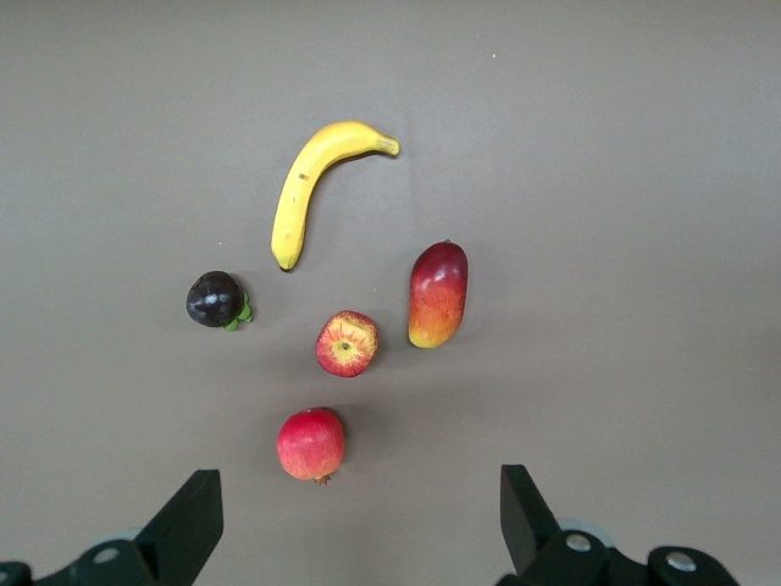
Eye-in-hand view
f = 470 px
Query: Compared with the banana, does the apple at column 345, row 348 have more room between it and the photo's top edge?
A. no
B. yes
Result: B. yes
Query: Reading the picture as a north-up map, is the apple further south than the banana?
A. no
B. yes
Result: B. yes
